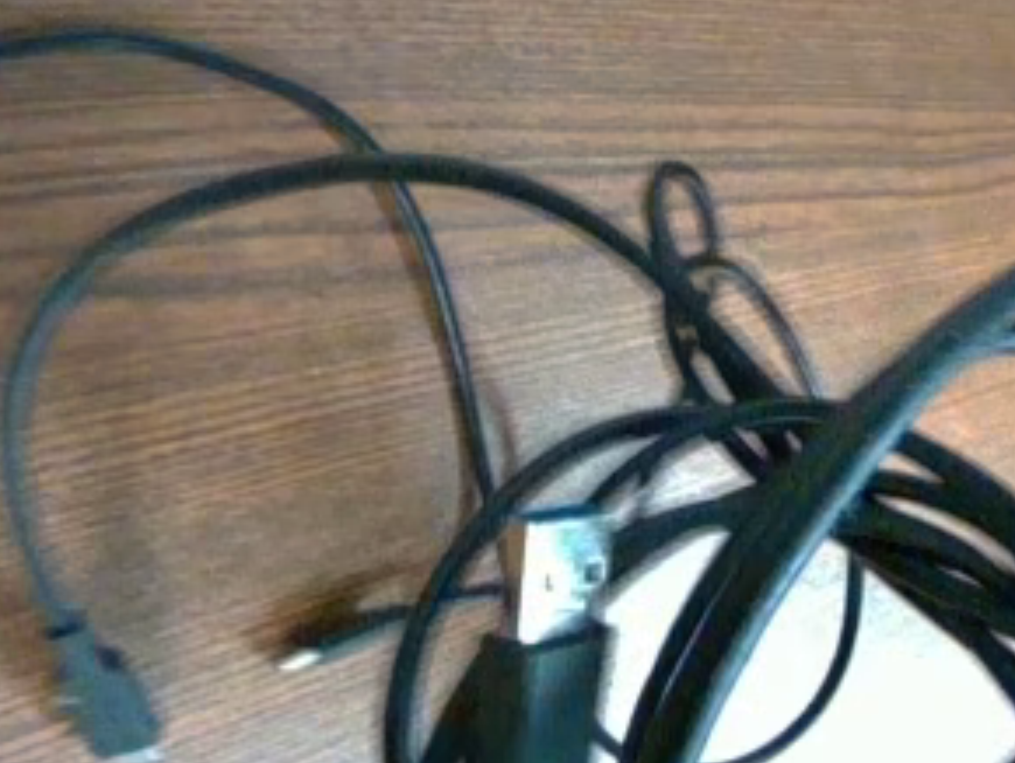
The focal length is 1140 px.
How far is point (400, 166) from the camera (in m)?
0.247
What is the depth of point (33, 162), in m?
0.198
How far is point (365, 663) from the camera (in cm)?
24.7
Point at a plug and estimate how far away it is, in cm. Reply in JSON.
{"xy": [106, 705], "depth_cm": 20.9}
